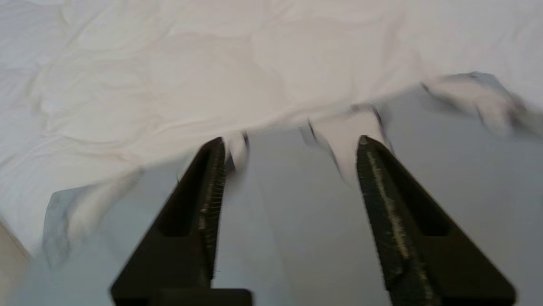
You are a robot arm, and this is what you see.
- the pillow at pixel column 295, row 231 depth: 373 millimetres
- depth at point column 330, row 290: 336 millimetres
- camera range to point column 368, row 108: 449 millimetres
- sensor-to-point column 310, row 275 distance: 346 millimetres
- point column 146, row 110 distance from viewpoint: 508 millimetres
